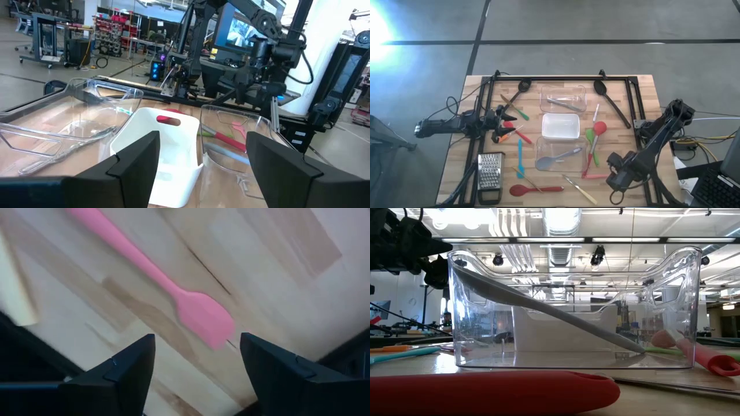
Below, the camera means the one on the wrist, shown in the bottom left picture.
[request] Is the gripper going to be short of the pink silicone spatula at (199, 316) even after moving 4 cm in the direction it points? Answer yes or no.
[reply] Yes
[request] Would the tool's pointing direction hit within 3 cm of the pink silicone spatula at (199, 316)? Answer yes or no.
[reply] Yes
